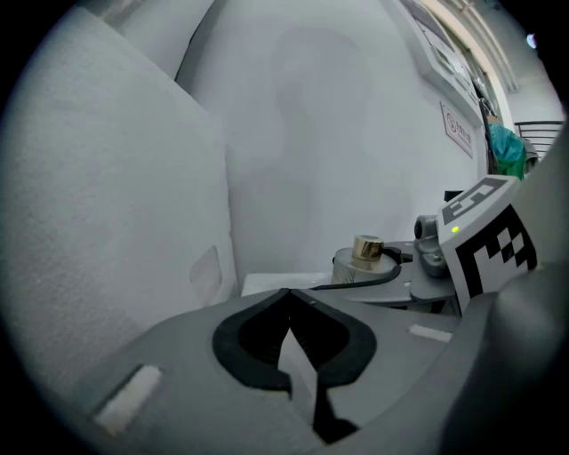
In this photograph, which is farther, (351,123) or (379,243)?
(351,123)

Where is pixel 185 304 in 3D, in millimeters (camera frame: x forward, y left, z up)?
(81, 78, -62)

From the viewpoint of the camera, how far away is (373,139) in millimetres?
188

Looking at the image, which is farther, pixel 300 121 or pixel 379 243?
pixel 300 121

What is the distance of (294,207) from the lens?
0.675 ft

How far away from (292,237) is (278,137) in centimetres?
15.7

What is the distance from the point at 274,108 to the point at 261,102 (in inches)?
0.87

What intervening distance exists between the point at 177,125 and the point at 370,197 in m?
0.274

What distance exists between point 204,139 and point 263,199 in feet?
0.368

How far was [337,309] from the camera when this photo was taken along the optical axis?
0.219ft

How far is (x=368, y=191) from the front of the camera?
210 millimetres

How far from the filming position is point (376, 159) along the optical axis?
0.647 ft

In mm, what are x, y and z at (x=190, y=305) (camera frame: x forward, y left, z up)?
(87, 78, -66)

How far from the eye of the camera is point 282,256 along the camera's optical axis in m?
0.224

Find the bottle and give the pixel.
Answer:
(360, 260)

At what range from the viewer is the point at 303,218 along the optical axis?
21.1 cm

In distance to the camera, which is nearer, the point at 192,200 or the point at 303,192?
the point at 192,200

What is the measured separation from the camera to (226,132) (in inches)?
6.47
